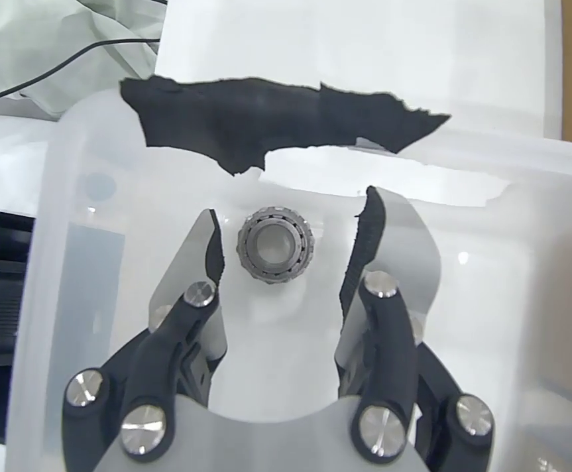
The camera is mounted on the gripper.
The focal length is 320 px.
Question: How far from the camera would you say the tapered roller bearing @ (275, 251) is?
Answer: 152 millimetres

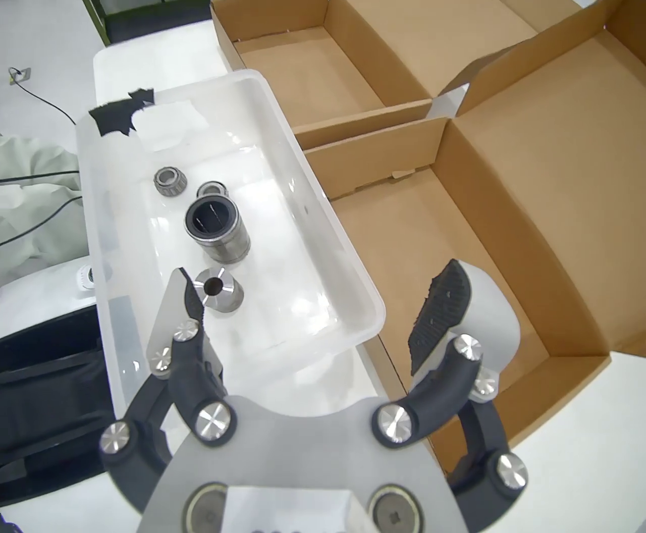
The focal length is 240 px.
Question: How far from the camera would you say the spot at (469, 383) is?
Answer: 67 millimetres

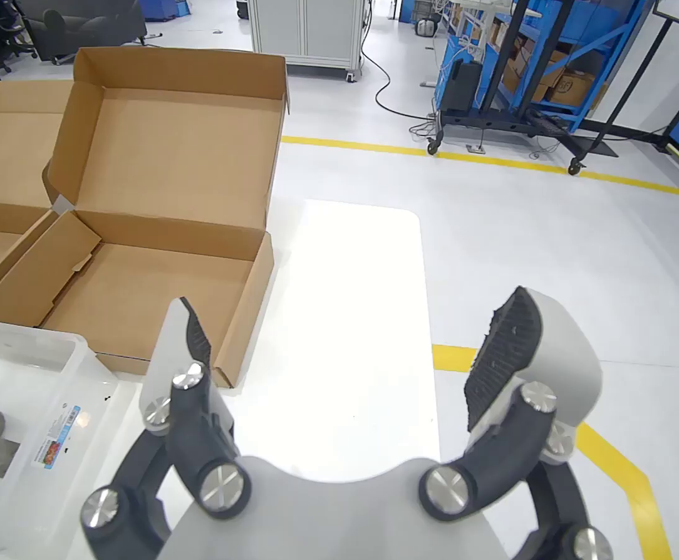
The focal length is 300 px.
Question: How far from the camera would you say the cardboard box @ (146, 279) is?
Answer: 458 millimetres

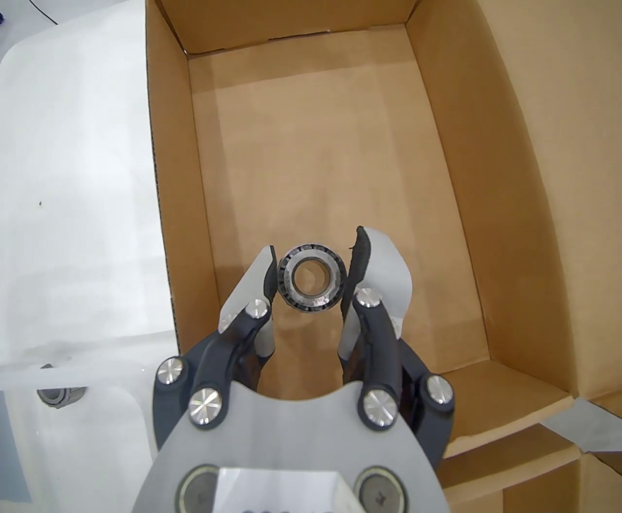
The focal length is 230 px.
Question: How far from the camera would you say the spot at (318, 247) is?
Answer: 119 millimetres

